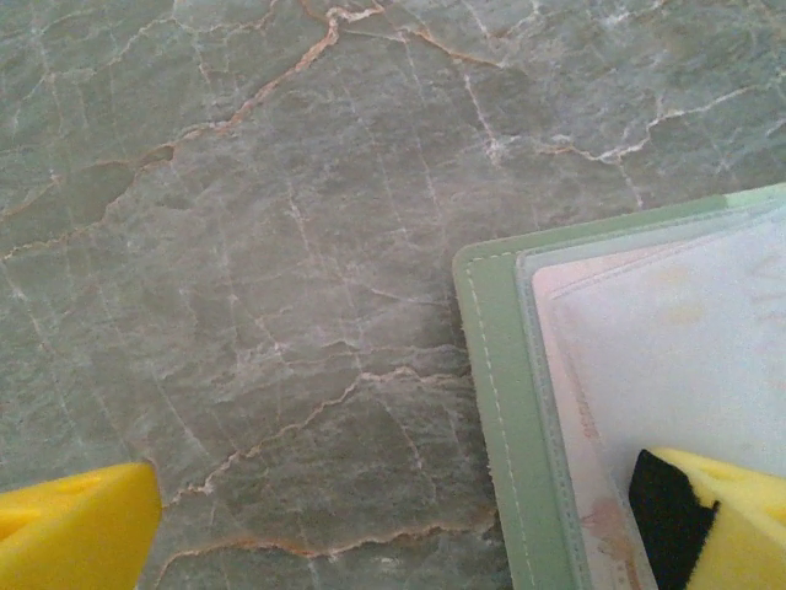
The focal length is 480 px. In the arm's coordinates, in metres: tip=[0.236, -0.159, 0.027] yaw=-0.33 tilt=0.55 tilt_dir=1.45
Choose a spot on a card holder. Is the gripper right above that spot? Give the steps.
Card holder: at (510, 405)
Where the gripper would land: (404, 452)
Gap right in the picture ≈ 0.023 m
Gap up in the picture ≈ 0.012 m
Picture right, in the arm's axes = (cos(yaw), sin(yaw)) = (cos(-0.33), sin(-0.33)) = (0.946, -0.324)
Picture up, in the arm's axes = (-sin(yaw), cos(yaw)) = (0.324, 0.946)
Move = gap right * picture right + gap up * picture up = 0.023 * (0.946, -0.324) + 0.012 * (0.324, 0.946) = (0.026, 0.004) m
Target = tip + move = (0.236, -0.159) + (0.026, 0.004) = (0.262, -0.155) m
Length of the move = sqrt(0.026^2 + 0.004^2) = 0.026 m
Lined up (within 0.02 m)? 0.026 >= 0.02, so no
